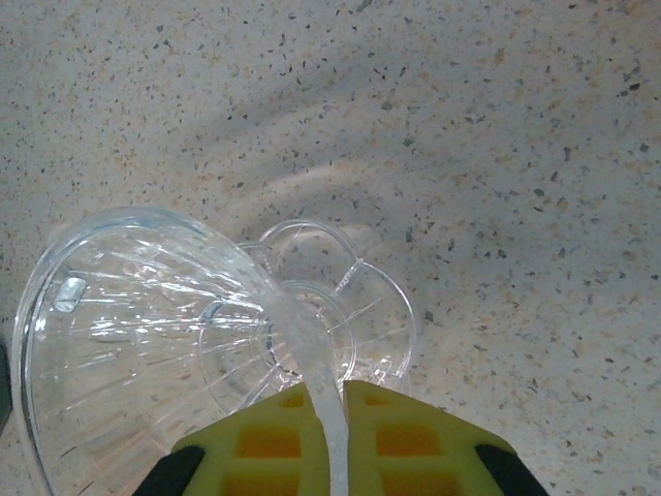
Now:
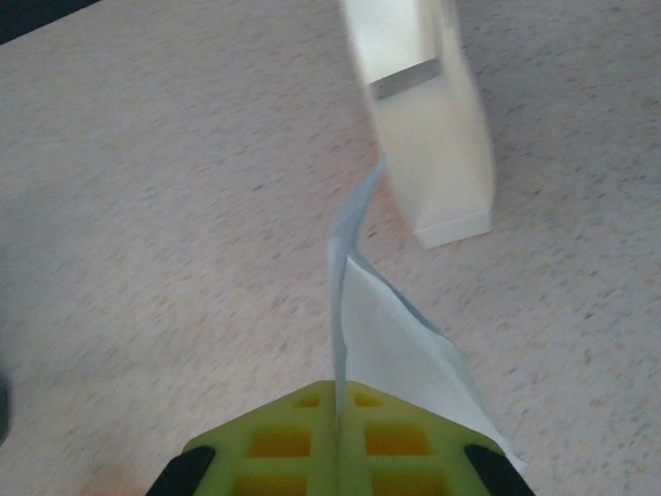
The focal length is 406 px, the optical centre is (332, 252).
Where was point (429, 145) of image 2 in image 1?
out of view
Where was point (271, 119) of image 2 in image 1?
out of view
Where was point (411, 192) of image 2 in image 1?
out of view
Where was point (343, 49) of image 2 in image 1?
out of view
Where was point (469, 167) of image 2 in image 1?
out of view
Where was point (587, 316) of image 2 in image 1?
out of view
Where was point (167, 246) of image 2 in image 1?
[200, 130]
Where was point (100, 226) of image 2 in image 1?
[90, 102]
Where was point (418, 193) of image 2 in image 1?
out of view
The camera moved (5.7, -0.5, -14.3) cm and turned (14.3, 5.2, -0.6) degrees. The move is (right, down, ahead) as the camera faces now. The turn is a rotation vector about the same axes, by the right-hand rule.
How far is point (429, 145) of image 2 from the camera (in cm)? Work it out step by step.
Match in image 1: out of view, so can't triangulate
Depth ≈ 29.3 cm
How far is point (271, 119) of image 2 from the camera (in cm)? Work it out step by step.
Match in image 1: out of view, so can't triangulate
Depth ≈ 34.2 cm
